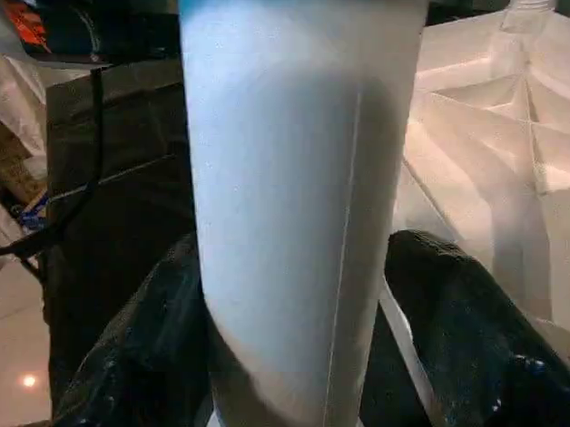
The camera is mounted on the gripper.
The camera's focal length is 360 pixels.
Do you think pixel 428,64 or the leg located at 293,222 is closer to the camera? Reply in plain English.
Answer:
Looking at pixel 428,64 and the leg located at 293,222, the camera sits closer to the leg located at 293,222.
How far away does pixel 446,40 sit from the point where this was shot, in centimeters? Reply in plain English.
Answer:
Relative to the camera, pixel 446,40 sits at a depth of 46.3 centimeters.
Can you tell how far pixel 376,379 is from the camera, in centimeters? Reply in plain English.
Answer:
From the lens, pixel 376,379 is about 21.0 centimeters away.
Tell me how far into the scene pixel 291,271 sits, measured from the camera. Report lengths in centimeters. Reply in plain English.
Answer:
The distance from the camera to pixel 291,271 is 6.2 centimeters.
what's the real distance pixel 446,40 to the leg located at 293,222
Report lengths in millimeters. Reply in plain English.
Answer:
distance from pixel 446,40 to the leg located at 293,222 is roughly 509 millimeters
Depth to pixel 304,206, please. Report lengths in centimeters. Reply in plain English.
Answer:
The depth of pixel 304,206 is 5.8 centimeters.
